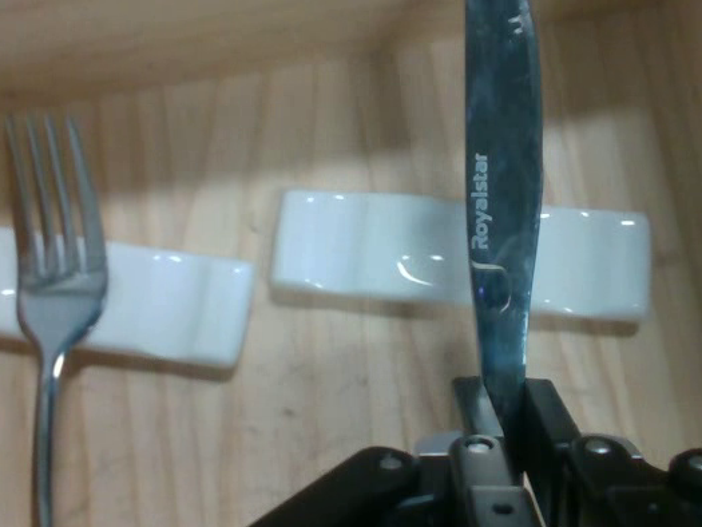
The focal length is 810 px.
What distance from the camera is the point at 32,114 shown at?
10.30 inches

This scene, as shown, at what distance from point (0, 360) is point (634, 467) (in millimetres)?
193

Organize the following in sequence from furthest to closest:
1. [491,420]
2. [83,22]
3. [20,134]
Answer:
[20,134] > [83,22] > [491,420]

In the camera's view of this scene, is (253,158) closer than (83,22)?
No

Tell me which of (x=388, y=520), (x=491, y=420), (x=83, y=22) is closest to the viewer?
(x=388, y=520)

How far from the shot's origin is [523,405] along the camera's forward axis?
0.171m

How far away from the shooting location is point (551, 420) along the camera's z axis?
152mm

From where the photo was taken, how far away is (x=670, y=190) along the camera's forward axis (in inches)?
9.56

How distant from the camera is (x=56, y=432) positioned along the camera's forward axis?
24.2cm

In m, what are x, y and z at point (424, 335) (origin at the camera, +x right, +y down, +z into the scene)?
(0.022, 0.021, 0.240)

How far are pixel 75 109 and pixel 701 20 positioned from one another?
19.1cm

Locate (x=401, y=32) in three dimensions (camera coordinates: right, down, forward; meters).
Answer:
(0.016, -0.071, 0.252)

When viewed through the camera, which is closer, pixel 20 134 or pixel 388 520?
pixel 388 520

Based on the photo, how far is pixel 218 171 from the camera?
0.257 metres

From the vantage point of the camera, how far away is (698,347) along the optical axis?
0.763 feet

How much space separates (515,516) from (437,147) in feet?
0.523

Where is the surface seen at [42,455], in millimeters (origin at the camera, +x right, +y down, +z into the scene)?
(-88, 55, 234)

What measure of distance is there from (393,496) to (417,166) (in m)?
0.143

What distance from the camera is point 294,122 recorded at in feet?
0.849

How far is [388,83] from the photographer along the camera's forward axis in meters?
0.260

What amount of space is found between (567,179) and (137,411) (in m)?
0.147

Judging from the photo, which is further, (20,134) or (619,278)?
(20,134)
